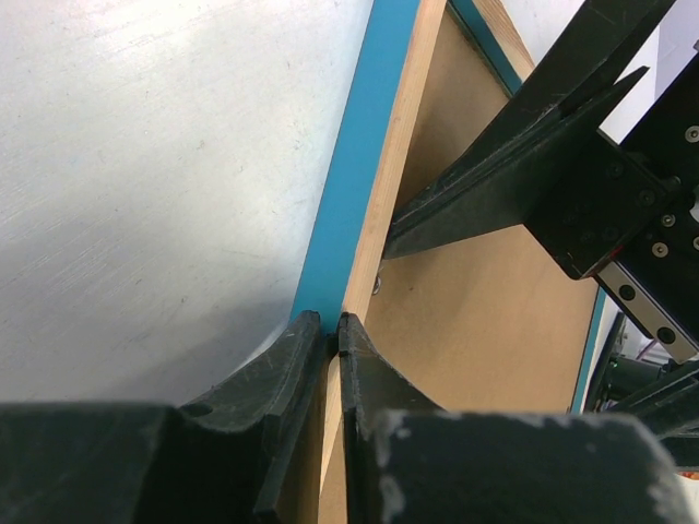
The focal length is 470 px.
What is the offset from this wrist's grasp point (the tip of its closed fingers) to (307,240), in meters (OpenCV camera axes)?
(-0.008, -0.026, 0.011)

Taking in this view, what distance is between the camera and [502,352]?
12.47 inches

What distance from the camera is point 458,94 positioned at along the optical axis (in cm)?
21.6

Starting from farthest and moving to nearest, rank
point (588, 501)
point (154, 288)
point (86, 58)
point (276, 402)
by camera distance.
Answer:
point (154, 288) > point (86, 58) > point (276, 402) > point (588, 501)

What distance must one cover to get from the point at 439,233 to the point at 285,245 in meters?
0.064

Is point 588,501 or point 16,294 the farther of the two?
point 16,294

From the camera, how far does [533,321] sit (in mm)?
360

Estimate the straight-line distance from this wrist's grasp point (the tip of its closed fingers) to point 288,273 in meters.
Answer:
0.021

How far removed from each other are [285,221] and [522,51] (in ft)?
0.558

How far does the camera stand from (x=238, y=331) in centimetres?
14.2

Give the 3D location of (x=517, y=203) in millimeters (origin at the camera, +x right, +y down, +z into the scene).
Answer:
(68, -24, 192)

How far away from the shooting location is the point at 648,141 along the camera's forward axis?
17.0 cm

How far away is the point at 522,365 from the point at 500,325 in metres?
0.070

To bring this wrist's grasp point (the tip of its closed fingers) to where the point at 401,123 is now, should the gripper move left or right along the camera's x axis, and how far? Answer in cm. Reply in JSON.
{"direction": "right", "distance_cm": 2.3}

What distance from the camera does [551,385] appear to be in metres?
0.432

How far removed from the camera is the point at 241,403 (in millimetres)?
77

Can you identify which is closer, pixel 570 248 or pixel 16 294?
pixel 16 294

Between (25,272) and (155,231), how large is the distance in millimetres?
30

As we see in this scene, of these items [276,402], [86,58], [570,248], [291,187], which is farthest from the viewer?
[570,248]

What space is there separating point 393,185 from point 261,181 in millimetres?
47

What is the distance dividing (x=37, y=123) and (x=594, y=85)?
0.533ft

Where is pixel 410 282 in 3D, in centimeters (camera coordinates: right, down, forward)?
(2.6, 0.9, 20.7)

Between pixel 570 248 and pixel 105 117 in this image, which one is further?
pixel 570 248

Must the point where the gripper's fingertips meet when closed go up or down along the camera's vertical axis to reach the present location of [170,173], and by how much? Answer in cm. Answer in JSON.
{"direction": "up", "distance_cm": 4.1}

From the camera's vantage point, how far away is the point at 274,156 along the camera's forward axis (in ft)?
0.470

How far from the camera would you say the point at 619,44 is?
14.9 centimetres

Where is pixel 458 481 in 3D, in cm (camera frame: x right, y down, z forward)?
(0.7, 1.4, 3.0)
